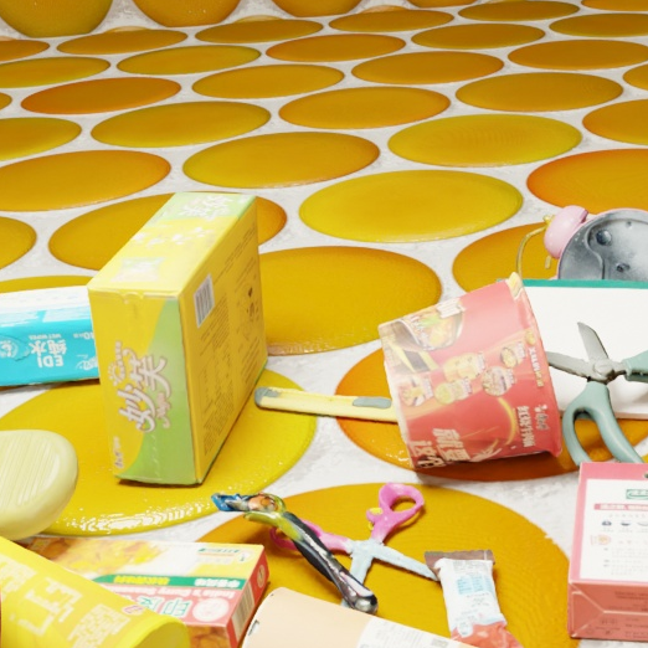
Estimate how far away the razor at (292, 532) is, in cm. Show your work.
Opposite edges: (219, 493), (377, 612)
Real size across the line of sight ≈ 12.3 cm
Size in the image = √((377 - 219)² + (612 - 493)²) = 198 px
Focal length ≈ 1140 px
Distance from the camera = focal length × real size / size in the image = 1140 × 12.3 / 198 = 70.8 cm
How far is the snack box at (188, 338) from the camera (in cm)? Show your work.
Opposite edges: (170, 198), (192, 485)
Real size across the line of sight ≈ 22.3 cm
Size in the image = √((192 - 170)² + (485 - 198)²) = 288 px
Distance from the camera = focal length × real size / size in the image = 1140 × 22.3 / 288 = 88.3 cm
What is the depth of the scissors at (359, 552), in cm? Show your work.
Opposite edges: (269, 531), (435, 577)
Real size across the line of sight ≈ 11.2 cm
Size in the image = √((435 - 269)² + (577 - 531)²) = 172 px
Distance from the camera = focal length × real size / size in the image = 1140 × 11.2 / 172 = 74.2 cm
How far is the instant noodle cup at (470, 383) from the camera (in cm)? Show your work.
Opposite edges: (451, 298), (487, 460)
Real size across the line of sight ≈ 11.9 cm
Size in the image = √((487 - 451)² + (460 - 298)²) = 166 px
Distance from the camera = focal length × real size / size in the image = 1140 × 11.9 / 166 = 81.7 cm
